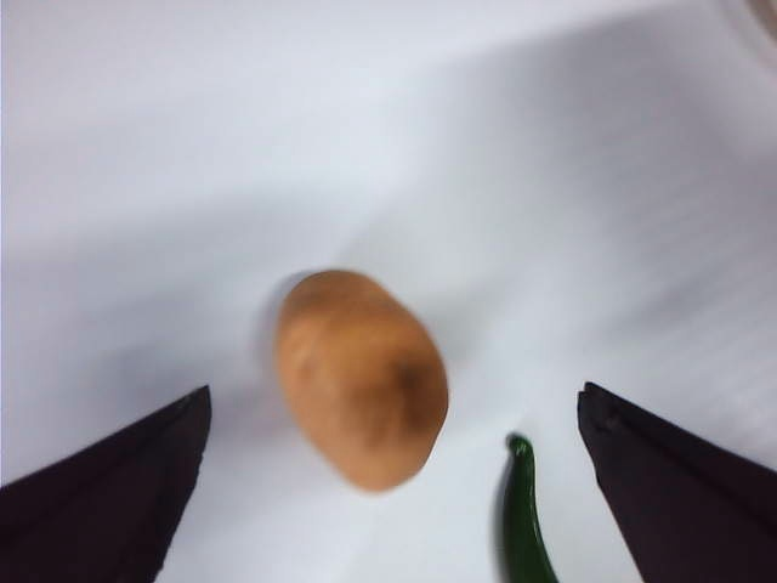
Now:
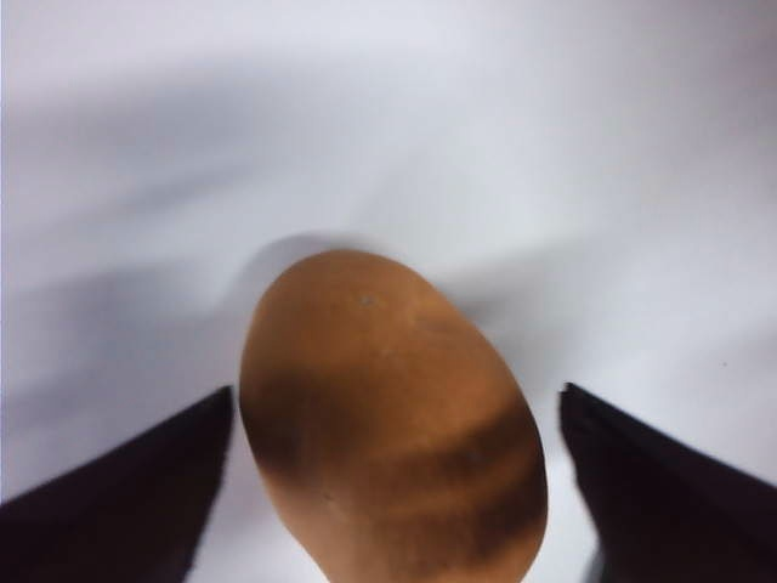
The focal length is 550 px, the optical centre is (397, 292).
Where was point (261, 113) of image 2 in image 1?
[283, 200]
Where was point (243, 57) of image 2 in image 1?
[271, 168]
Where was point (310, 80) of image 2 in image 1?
[313, 180]
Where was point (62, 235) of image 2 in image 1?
[159, 275]
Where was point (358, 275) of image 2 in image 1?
[348, 283]
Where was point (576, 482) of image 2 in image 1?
on the gripper
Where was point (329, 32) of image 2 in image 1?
[324, 151]
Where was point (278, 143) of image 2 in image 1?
[294, 218]
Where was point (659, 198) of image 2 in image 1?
[540, 247]
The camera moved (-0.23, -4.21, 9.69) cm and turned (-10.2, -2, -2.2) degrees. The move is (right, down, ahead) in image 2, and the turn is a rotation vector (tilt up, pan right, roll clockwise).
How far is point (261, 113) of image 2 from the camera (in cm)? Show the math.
In image 1: (283, 200)
Lens distortion: small
Corrected for the turn = (283, 200) rotated by (10.2, 2, 2.2) degrees = (304, 92)
Disparity in x = 304 − 261 = 43 px
Pixels from centre = 304 − 397 = -93 px
Depth = (focal length × move right − pixels from centre × move ahead) / disparity = (550 × (-0.23) − (-93) × 9.69) / 43 = (-126.5 − (-901.17)) / 43 = 774.67 / 43 = 18.0 cm
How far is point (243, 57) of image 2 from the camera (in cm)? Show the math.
In image 1: (271, 168)
Lens distortion: small
Corrected for the turn = (271, 168) rotated by (10.2, 2, 2.2) degrees = (291, 56)
Disparity in x = 291 − 243 = 48 px
Pixels from centre = 291 − 397 = -106 px
Depth = (focal length × move right − pixels from centre × move ahead) / disparity = (550 × (-0.23) − (-106) × 9.69) / 48 = (-126.5 − (-1027.14)) / 48 = 900.64 / 48 = 18.8 cm
